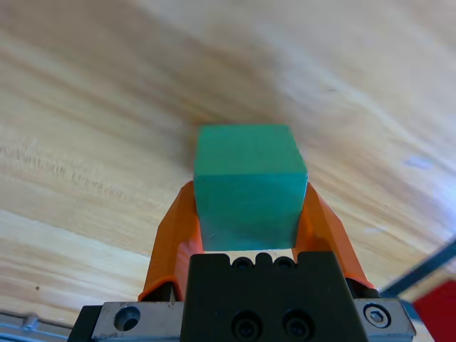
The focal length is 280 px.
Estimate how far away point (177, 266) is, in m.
0.09
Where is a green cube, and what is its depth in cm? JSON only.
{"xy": [247, 184], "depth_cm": 10.0}
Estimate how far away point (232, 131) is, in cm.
12.3
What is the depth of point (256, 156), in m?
0.11
